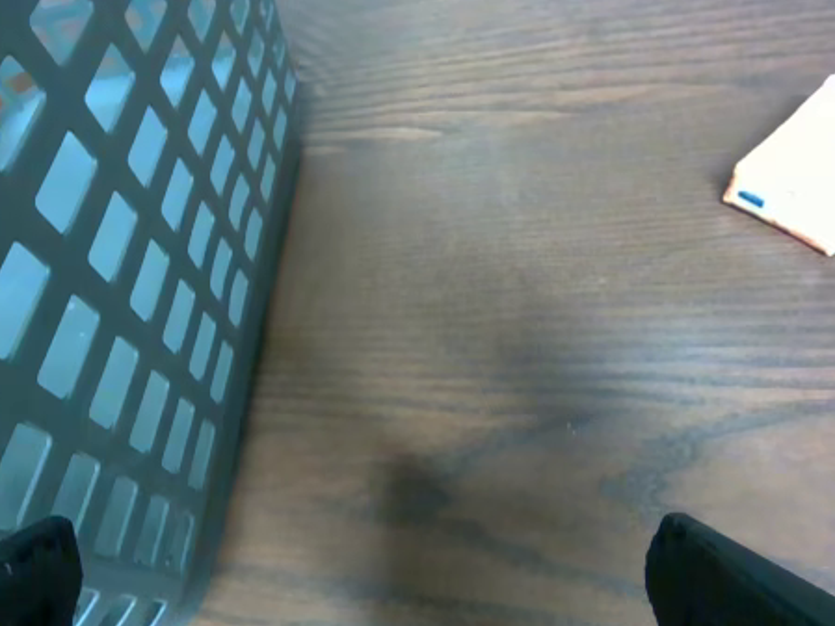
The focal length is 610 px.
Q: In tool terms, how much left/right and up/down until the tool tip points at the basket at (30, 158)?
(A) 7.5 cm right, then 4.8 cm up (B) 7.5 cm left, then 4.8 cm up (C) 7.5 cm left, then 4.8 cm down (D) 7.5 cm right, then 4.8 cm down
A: B
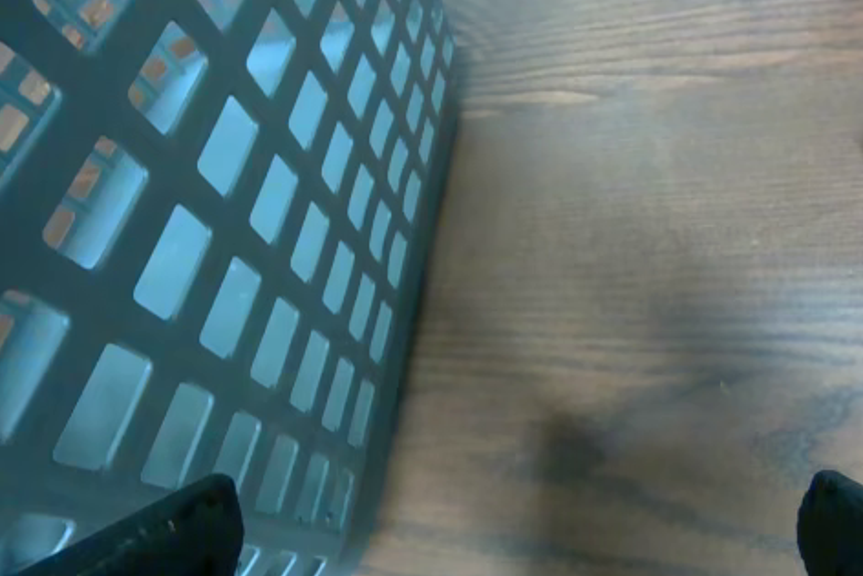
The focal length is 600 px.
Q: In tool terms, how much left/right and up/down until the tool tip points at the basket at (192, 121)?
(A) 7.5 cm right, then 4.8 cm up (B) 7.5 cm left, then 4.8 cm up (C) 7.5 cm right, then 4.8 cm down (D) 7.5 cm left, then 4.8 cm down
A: B
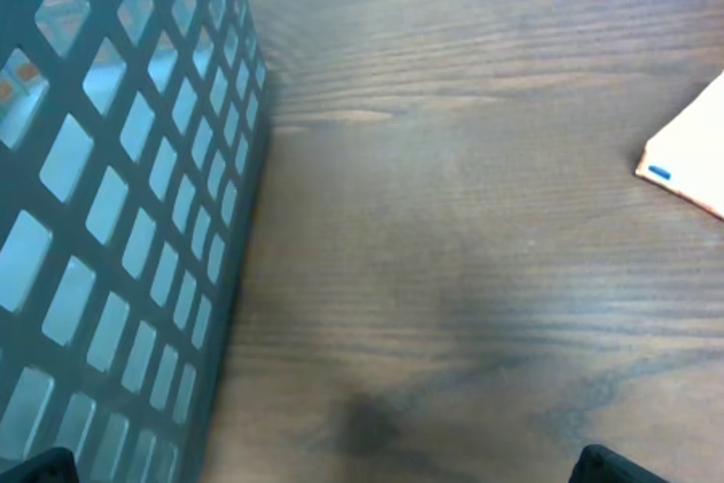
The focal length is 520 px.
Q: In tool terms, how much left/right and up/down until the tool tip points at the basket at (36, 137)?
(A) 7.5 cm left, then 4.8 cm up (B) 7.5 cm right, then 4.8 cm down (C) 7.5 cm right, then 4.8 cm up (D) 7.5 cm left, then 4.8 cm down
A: A
